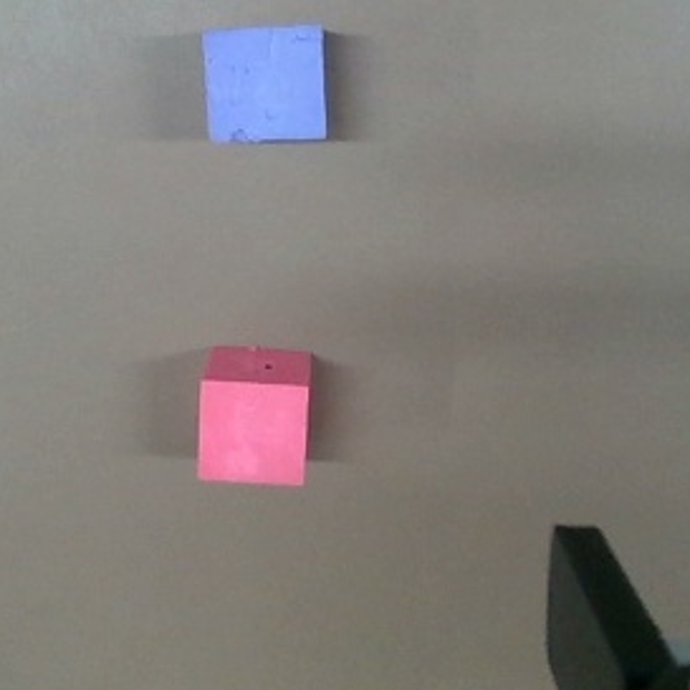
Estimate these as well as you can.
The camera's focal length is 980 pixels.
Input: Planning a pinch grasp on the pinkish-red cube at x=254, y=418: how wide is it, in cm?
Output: 6.1 centimeters.
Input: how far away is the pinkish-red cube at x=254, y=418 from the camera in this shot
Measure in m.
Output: 0.541 meters.
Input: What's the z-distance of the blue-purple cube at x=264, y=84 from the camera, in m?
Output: 0.509 meters.
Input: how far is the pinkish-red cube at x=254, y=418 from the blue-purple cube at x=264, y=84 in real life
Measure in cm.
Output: 18.3 centimeters.
